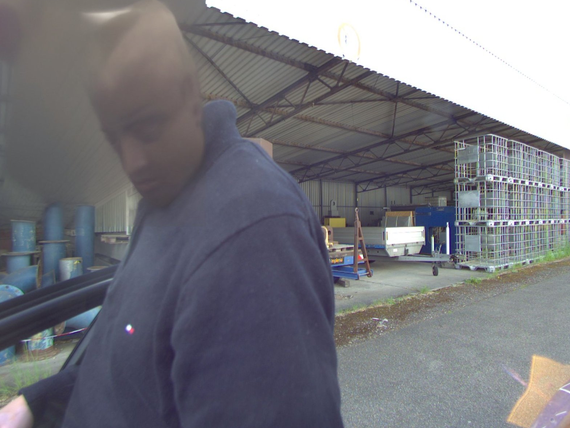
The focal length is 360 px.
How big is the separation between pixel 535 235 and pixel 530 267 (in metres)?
2.11

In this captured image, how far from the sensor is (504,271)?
8.96 metres

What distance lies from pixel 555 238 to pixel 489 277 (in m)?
7.20

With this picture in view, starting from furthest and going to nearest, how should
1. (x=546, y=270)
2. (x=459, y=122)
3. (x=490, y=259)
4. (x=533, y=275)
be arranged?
1. (x=459, y=122)
2. (x=490, y=259)
3. (x=546, y=270)
4. (x=533, y=275)

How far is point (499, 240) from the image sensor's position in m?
11.0

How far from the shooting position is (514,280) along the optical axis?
793 centimetres

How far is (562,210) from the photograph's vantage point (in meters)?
12.7

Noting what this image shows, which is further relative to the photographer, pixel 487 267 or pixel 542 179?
pixel 542 179

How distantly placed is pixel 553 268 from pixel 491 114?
173 inches

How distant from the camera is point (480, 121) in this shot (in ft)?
43.2

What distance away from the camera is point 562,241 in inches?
545

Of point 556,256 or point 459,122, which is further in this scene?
point 459,122

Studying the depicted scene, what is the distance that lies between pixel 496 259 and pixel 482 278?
10.1 ft

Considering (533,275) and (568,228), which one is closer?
(533,275)

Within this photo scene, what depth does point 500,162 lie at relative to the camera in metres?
9.42

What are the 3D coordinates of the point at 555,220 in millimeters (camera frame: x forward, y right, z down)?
(12733, 10241, 225)

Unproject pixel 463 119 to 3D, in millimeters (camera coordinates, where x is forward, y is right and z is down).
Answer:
(14478, 7844, -3706)

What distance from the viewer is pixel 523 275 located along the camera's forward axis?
8.61 metres

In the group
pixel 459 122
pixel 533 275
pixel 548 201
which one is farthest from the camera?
pixel 459 122

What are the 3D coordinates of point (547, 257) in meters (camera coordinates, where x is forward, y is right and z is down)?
(11.07, 8.63, 1.32)

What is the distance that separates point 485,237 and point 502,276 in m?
2.19

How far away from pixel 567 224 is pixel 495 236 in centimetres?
659

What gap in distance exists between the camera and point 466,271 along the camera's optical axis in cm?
901
